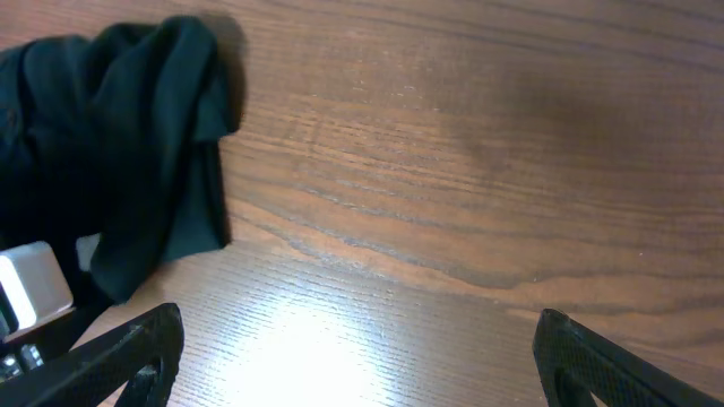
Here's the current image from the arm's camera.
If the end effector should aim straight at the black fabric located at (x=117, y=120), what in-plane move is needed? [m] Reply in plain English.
The offset is 0.199 metres left and 0.008 metres up.
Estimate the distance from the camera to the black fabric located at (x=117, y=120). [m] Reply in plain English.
The camera is 0.297 metres from the black fabric located at (x=117, y=120).
